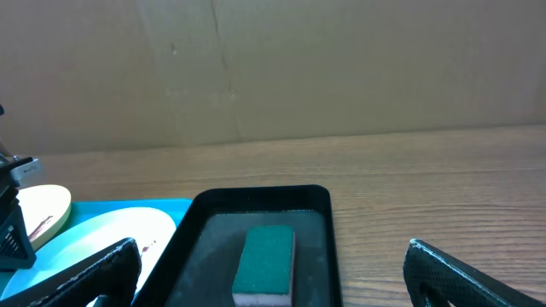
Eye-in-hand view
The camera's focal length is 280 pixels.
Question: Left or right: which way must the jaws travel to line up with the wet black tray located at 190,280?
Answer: left

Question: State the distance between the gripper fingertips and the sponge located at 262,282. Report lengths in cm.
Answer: 19.0 centimetres

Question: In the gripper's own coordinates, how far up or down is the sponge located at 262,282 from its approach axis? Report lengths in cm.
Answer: down by 15.1 centimetres

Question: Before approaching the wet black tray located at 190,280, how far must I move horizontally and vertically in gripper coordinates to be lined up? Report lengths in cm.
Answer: left by 9.2 centimetres; down by 19.1 centimetres

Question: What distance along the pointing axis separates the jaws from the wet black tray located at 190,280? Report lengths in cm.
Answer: 15.2 centimetres

